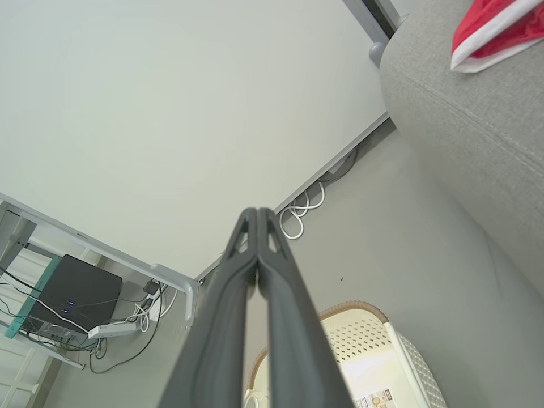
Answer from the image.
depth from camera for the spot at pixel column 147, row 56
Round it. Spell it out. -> Fifty-eight centimetres
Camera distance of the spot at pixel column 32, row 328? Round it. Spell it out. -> One hundred forty-five centimetres
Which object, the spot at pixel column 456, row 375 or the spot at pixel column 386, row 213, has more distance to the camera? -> The spot at pixel column 386, row 213
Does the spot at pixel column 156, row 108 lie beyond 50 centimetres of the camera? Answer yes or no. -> Yes
